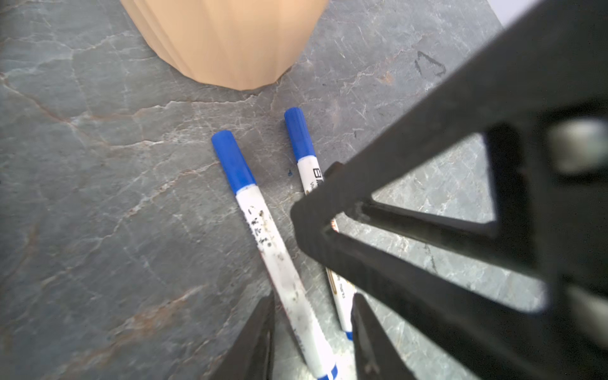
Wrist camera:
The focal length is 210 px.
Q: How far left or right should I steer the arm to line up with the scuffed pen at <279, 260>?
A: Something like 14 millimeters to the left.
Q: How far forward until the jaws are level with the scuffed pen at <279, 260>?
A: 24 millimeters more.
